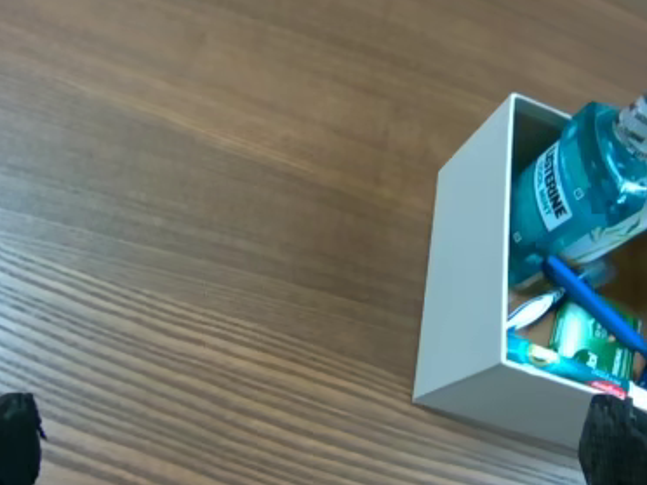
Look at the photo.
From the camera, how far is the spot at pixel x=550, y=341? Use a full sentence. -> From the viewpoint of this photo, the spot at pixel x=550, y=341 is 405 mm away.
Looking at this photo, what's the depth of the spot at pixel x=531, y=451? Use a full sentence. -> Measured from the camera, the spot at pixel x=531, y=451 is 374 mm away.
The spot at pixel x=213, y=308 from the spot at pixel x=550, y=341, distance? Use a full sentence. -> The Euclidean distance from the spot at pixel x=213, y=308 to the spot at pixel x=550, y=341 measures 237 mm.
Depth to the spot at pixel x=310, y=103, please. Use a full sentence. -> The spot at pixel x=310, y=103 sits 442 mm from the camera.
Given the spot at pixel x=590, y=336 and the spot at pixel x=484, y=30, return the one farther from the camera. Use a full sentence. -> Of the pair the spot at pixel x=590, y=336 and the spot at pixel x=484, y=30, the one farther out is the spot at pixel x=484, y=30.
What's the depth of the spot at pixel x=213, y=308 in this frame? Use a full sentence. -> From where the picture was taken, the spot at pixel x=213, y=308 is about 348 mm away.
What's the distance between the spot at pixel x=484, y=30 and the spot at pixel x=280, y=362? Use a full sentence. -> The actual distance between the spot at pixel x=484, y=30 and the spot at pixel x=280, y=362 is close to 393 mm.
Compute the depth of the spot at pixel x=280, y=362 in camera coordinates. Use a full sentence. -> From the look of it, the spot at pixel x=280, y=362 is 347 mm from the camera.
